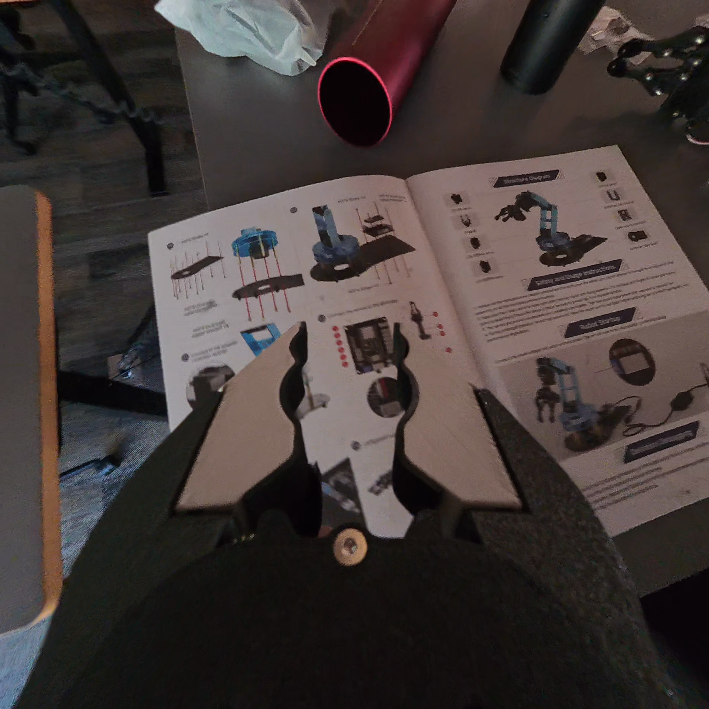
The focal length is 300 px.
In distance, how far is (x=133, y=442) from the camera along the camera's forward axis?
1.16 meters

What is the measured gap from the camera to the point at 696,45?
0.25 metres

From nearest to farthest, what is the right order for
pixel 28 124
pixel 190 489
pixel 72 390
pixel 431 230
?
pixel 190 489
pixel 431 230
pixel 72 390
pixel 28 124

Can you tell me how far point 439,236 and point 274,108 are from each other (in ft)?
0.60

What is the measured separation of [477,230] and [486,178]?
2.15 inches

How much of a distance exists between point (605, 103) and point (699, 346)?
248 mm

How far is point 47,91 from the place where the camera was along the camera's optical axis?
62.75 inches

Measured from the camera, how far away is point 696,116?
0.867ft

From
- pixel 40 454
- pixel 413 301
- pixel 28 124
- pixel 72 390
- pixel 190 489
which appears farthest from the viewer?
pixel 28 124

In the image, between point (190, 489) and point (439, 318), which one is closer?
point (190, 489)

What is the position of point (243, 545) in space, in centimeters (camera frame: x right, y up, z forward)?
(-1.9, -3.3, 5.2)

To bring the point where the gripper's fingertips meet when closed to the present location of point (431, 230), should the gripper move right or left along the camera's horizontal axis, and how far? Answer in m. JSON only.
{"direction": "right", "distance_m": 0.060}

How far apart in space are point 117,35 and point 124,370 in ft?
6.79

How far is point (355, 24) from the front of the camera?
0.22 m

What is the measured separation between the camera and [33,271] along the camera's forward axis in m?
0.54

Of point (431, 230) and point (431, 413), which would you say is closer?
point (431, 413)

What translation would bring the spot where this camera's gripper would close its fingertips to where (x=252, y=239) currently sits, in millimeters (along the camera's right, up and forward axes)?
(-75, 70, 65)

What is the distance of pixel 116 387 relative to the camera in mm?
770

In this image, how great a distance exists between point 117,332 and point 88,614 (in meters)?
1.58

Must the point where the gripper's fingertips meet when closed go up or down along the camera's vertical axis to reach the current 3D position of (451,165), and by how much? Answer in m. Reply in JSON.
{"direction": "up", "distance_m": 0.147}

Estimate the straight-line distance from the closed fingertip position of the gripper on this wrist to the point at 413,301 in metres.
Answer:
0.07

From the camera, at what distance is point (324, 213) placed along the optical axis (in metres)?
0.22

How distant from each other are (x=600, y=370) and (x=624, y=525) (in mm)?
99

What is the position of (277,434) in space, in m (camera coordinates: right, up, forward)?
(-0.020, -0.021, 0.077)

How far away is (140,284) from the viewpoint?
1342 mm

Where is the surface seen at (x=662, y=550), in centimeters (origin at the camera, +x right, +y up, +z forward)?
(19.1, -12.2, 18.5)
